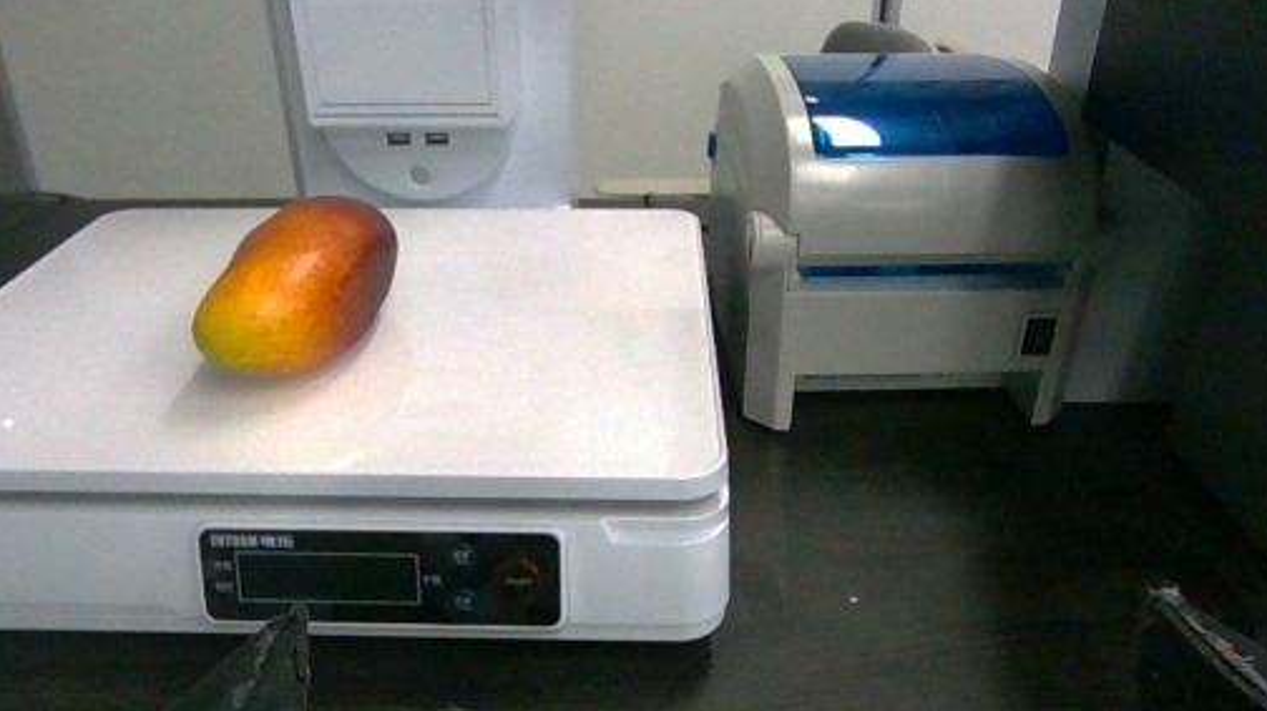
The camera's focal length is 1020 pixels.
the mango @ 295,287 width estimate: 6.1 cm
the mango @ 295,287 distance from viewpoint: 39.6 cm
